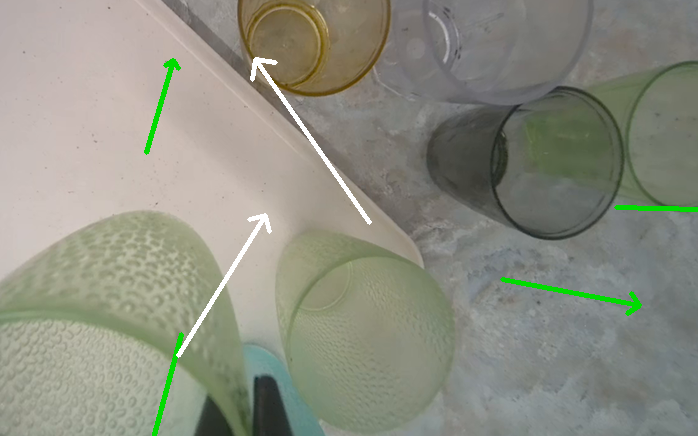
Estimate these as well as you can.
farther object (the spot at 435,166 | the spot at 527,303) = spot at 527,303
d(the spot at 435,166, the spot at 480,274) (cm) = 8.7
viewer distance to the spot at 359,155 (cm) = 29.1
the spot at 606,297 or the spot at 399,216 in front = spot at 399,216
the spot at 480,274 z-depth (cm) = 33.7
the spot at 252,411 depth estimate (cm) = 8.4
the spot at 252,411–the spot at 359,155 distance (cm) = 22.2
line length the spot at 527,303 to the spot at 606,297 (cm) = 6.3
